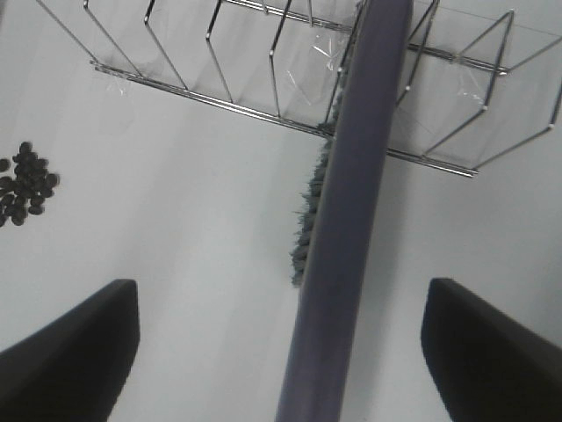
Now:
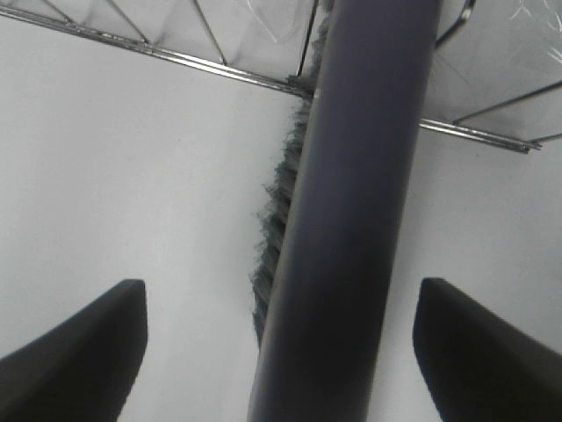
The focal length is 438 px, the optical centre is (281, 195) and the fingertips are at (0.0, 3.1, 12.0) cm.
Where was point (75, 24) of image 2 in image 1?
[189, 91]
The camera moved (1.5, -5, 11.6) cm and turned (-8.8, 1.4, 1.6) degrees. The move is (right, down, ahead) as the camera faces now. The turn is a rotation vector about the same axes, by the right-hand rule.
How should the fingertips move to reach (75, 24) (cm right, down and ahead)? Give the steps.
Same point in image 1: (189, 91)
Lens distortion: small
Without the rotation = (189, 91) rotated by (8.8, -1.4, -1.6) degrees = (169, 19)
Parallax in x = 169 - 75 = 94 px
Pixels from centre = 169 - 281 = -112 px
Depth = (focal length · move right - pixels from centre · move ahead) / parallax = (438 · 1.5 - (-112) · 11.6) / 94 = (657 - (-1299.2)) / 94 = 1956.2 / 94 = 20.8 cm
Right of the camera = (x - centre x) · depth / focal length = (75 - 281) · 20.8 / 438 = -9.8 cm
Down from the camera = (y - centre y) · depth / focal length = (24 - 195) · 20.8 / 438 = -8.1 cm
Offset = (right, down, depth) - fingertips = (-9.8, -8.1, 20.8) - (0.0, 3.1, 12.0) = (-9.8, -11.2, 8.8) cm
Would closing now pinch that exact spot? no
